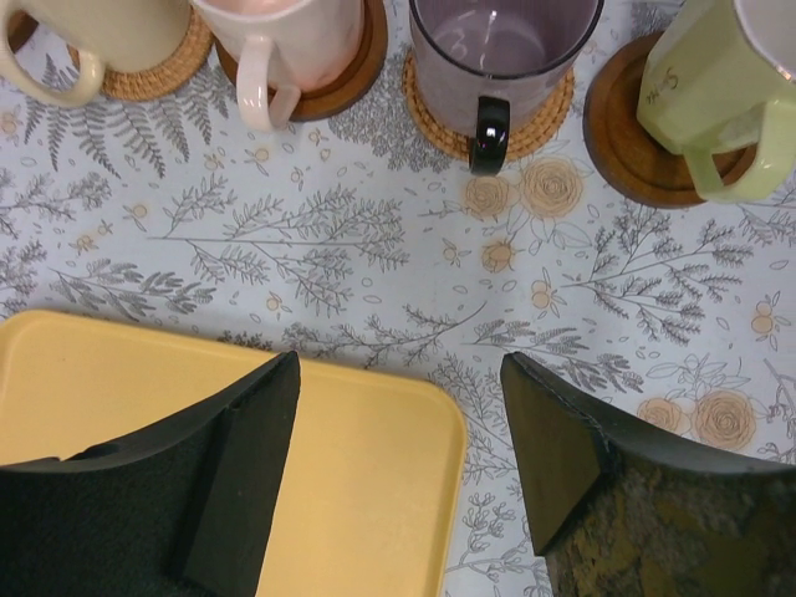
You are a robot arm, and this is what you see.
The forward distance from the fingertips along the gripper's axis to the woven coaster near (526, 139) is 19 cm.
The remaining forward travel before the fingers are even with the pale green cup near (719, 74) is 13 cm.
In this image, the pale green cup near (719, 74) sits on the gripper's right.
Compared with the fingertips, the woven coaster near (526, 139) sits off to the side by 8 cm to the right.
